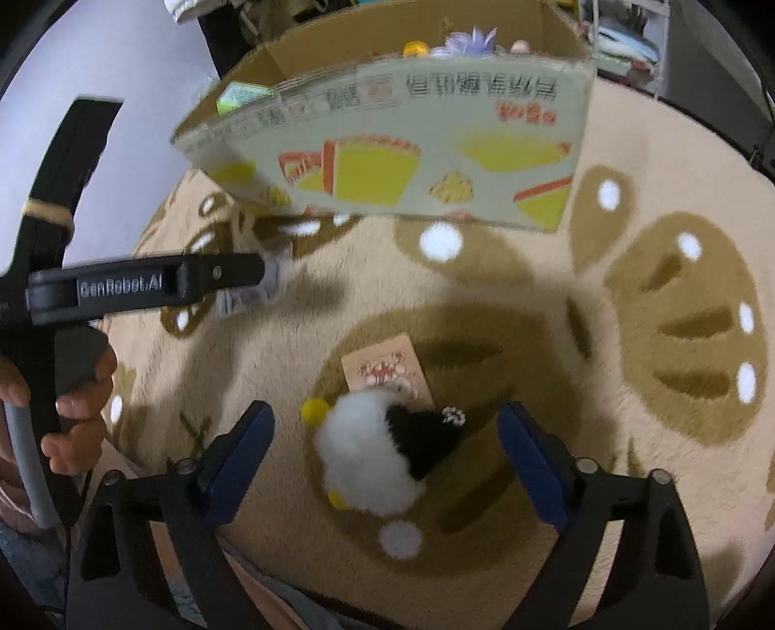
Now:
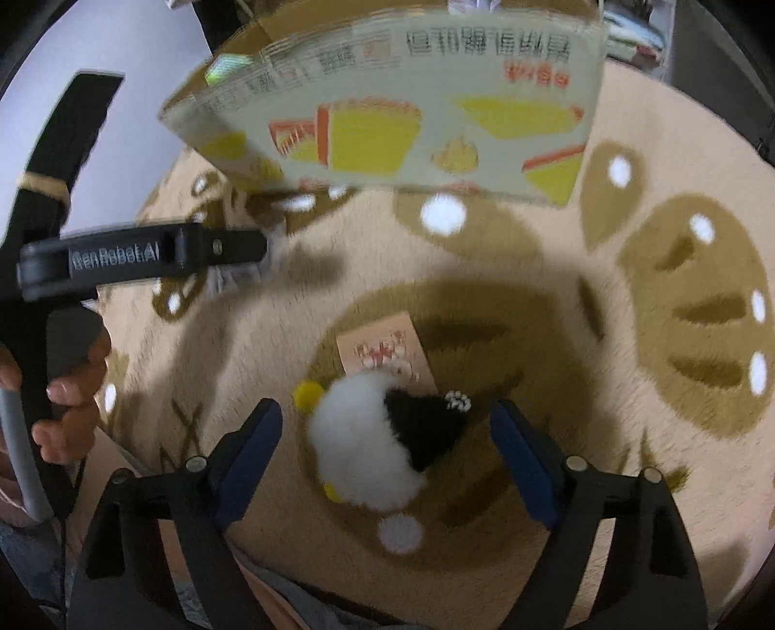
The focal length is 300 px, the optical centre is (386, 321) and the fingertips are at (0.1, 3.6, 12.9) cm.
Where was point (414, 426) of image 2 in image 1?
[413, 438]
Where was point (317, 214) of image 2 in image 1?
[321, 240]
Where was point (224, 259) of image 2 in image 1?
[226, 283]
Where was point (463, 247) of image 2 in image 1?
[459, 272]
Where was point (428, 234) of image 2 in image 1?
[427, 261]
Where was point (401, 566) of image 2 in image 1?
[402, 570]
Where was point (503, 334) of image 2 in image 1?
[496, 353]
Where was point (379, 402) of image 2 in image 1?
[381, 417]
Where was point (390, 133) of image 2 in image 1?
[391, 166]
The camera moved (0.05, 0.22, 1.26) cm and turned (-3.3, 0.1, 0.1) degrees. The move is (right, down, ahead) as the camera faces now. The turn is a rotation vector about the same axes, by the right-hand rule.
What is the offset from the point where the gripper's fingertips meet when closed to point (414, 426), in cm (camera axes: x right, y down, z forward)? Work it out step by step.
Match in image 1: (413, 438)
Lens distortion: small
Corrected for the turn = (413, 438) rotated by (3.3, -0.1, -0.1) degrees = (412, 418)
Parallax in y = 418 - 426 = -8 px, too small to triangulate
Depth ≈ 10.7 cm
Right of the camera ≈ 1.0 cm
Down from the camera ≈ 3.9 cm
From the fingertips = (right, down, depth) - fingertips = (1.0, 3.9, 10.7) - (0.1, 3.6, 12.9) = (0.9, 0.3, -2.2) cm
Between the fingers? yes
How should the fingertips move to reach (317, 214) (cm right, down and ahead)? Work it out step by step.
Match in image 1: (321, 240)
Lens distortion: small
Corrected for the turn = (321, 240) rotated by (3.3, -0.1, -0.1) degrees = (319, 221)
Parallax in y = 221 - 214 = 7 px, too small to triangulate
Depth ≈ 18.9 cm
Right of the camera ≈ -4.6 cm
Down from the camera ≈ -7.2 cm
From the fingertips = (right, down, depth) - fingertips = (-4.6, -7.2, 18.9) - (0.1, 3.6, 12.9) = (-4.7, -10.8, 6.0) cm
Between the fingers? no
